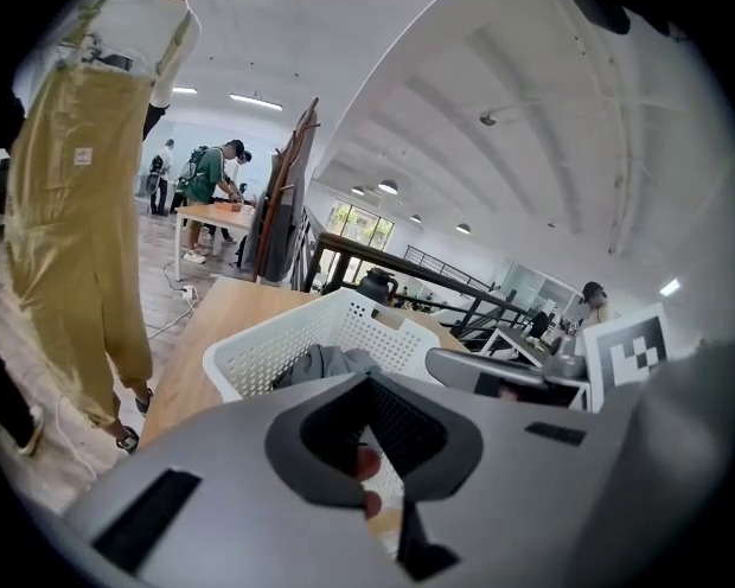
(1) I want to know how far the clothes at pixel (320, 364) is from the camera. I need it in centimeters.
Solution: About 29.2 centimeters from the camera.
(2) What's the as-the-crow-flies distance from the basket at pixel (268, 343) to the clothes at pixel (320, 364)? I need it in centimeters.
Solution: Just about 10.2 centimeters.
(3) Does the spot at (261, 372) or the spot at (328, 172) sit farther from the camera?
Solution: The spot at (328, 172), I'd say.
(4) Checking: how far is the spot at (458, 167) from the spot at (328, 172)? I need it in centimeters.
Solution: Around 413.6 centimeters, point to point.
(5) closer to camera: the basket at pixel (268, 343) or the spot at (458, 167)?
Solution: the basket at pixel (268, 343)
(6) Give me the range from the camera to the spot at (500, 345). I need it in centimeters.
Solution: About 254.1 centimeters from the camera.
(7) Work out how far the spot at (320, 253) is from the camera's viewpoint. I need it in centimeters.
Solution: 84.8 centimeters, roughly.
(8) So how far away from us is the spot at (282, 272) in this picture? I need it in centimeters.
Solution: Maybe 110.7 centimeters.
